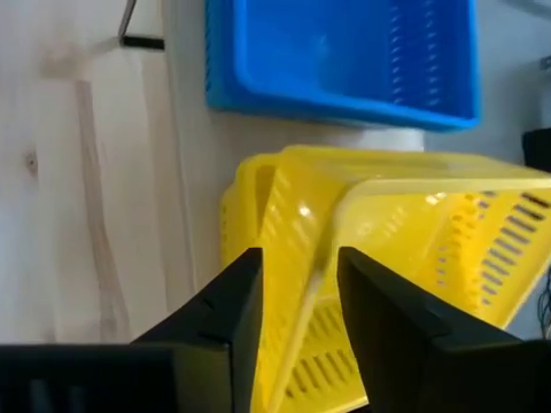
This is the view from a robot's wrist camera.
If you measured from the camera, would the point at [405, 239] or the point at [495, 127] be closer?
point at [405, 239]
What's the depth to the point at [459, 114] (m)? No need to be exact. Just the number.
0.22
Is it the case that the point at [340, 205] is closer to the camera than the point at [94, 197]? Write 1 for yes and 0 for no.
1
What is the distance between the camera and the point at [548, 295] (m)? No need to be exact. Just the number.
2.11
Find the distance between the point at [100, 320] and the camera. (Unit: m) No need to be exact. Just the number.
0.31
